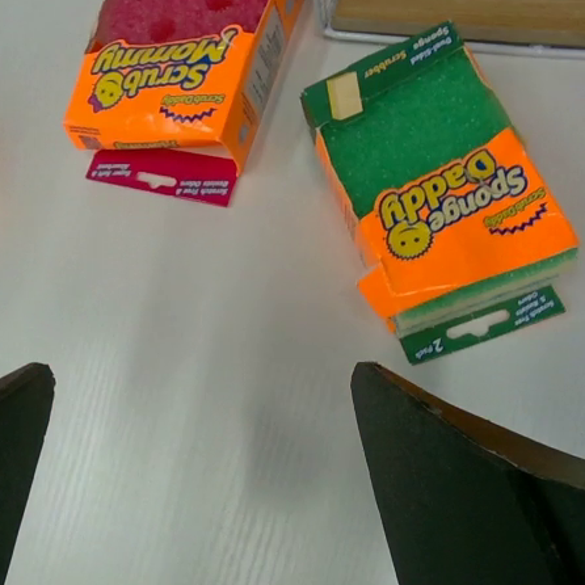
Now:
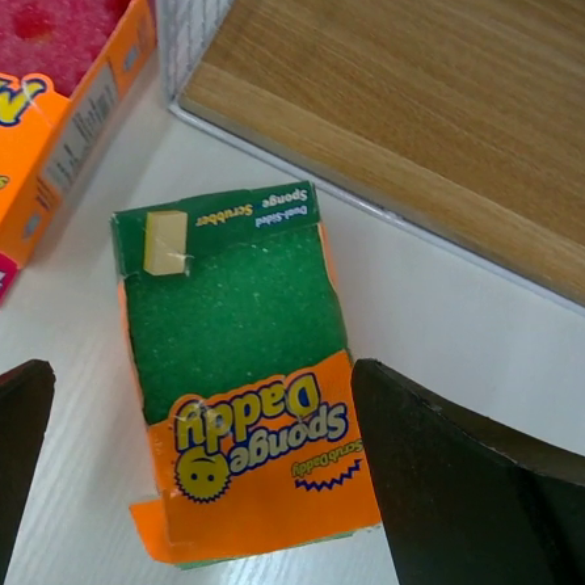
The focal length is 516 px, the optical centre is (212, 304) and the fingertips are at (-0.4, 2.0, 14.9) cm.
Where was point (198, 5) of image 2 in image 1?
out of view
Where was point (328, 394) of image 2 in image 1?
[502, 160]
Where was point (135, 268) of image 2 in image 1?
[326, 119]
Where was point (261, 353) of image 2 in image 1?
[437, 149]
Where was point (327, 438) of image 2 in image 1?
[510, 195]
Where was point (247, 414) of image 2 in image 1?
[436, 190]
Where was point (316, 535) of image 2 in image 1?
[518, 264]
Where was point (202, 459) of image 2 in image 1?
[407, 229]
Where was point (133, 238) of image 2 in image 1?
[319, 100]
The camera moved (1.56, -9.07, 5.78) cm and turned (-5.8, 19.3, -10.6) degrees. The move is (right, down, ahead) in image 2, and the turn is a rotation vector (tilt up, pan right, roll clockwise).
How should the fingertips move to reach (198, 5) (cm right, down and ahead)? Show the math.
Match in image 1: out of view, so can't triangulate
Depth by eye ≈ 19.2 cm
Right of the camera ≈ -0.5 cm
Down from the camera ≈ -11.3 cm
Offset = (right, down, depth) - fingertips = (-0.5, -11.3, 19.2) - (-0.4, 2.0, 14.9) = (-0.1, -13.3, 4.3) cm
If I closed now, would that point be between the fingertips? no
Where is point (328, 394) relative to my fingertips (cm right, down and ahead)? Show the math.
Match in image 1: (502, 160)
Lens distortion: small
With the camera's turn undone = (502, 160) rotated by (5.8, -19.3, 10.6) degrees = (332, 160)
Shift in y = 160 - 394 = -234 px
Pixels from centre = 160 - 304 = -144 px
Depth = (focal length × move down - pixels from centre × move ahead) / shift = (516 × (-9.07) - (-144) × 5.78) / (-234) = (-4680.12 - (-832.32)) / (-234) = -3847.8 / (-234) = 16.4 cm
Right of the camera = (x - centre x) × depth / focal length = (328 - 212) × 16.4 / 516 = 3.7 cm
Down from the camera = (y - centre y) × depth / focal length = (394 - 304) × 16.4 / 516 = 2.9 cm
Offset = (right, down, depth) - fingertips = (3.7, 2.9, 16.4) - (-0.4, 2.0, 14.9) = (4.1, 0.9, 1.5) cm
If I closed now, would that point be between the fingertips? maybe
